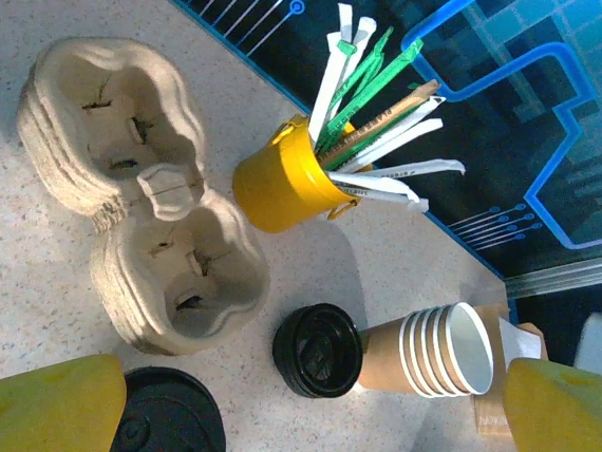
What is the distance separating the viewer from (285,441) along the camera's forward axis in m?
0.386

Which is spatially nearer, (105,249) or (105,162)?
(105,249)

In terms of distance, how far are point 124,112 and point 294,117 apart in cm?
15.0

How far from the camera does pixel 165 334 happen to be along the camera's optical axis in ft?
0.806

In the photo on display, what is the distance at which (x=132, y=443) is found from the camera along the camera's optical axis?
0.674ft

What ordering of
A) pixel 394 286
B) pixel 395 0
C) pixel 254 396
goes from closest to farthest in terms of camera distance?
pixel 254 396 < pixel 395 0 < pixel 394 286

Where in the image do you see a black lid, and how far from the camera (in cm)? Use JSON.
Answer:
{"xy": [317, 350], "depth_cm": 41.3}

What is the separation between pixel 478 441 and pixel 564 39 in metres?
0.573

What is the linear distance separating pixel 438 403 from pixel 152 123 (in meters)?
0.528

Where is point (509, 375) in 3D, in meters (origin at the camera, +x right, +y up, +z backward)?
(0.047, -0.033, -0.091)

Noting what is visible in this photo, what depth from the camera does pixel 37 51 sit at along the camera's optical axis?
337 millimetres

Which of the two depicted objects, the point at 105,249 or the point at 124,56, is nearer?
the point at 105,249

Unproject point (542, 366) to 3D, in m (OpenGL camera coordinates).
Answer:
(0.049, -0.028, -0.081)

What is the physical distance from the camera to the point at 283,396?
0.400m

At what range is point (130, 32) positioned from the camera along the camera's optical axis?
408 millimetres

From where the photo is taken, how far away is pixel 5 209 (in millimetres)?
286

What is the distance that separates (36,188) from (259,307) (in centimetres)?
18.7

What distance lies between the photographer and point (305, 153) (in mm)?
366
